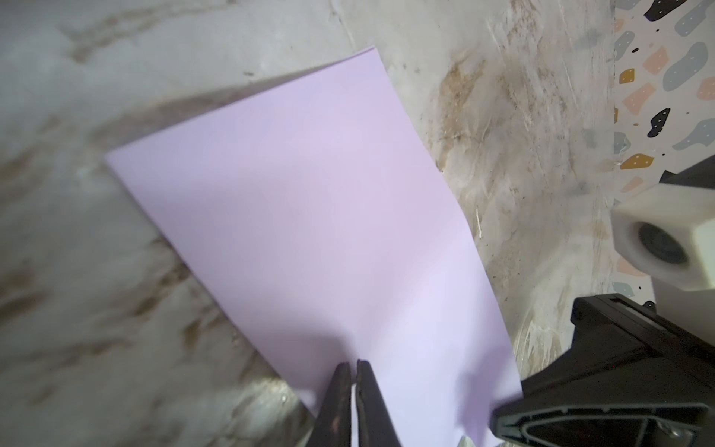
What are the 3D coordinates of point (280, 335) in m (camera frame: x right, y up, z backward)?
(-0.023, -0.030, -0.081)

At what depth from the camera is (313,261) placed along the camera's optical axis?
0.087m

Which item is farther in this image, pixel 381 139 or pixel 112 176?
pixel 381 139

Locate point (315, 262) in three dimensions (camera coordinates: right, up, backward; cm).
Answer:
(-1.3, -0.9, -8.8)

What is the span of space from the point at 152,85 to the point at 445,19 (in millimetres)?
139

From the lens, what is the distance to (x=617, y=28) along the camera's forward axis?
1.479ft

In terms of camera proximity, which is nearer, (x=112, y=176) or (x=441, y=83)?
(x=112, y=176)

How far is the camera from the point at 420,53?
12.0 cm

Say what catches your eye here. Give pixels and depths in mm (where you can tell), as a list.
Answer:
- marble tabletop [116, 309]: 58 mm
- terrazzo-patterned wall [665, 77]

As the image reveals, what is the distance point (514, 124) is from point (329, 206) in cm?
17.5

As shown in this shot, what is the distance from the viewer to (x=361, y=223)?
0.324ft

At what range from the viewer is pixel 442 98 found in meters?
0.131

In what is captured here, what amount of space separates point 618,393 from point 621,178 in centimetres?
57.7

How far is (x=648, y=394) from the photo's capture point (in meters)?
0.107

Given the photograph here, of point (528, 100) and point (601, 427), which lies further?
point (528, 100)

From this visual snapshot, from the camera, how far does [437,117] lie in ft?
0.423

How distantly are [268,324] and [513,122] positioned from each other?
20.7cm

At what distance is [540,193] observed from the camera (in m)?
0.221
